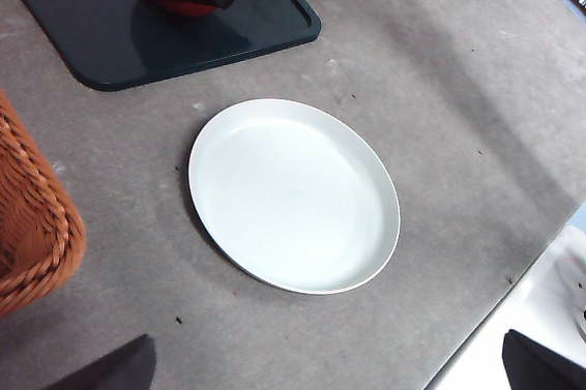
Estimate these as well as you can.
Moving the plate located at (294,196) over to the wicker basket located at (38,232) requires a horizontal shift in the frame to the left.
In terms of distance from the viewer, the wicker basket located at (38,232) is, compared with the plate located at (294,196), closer.
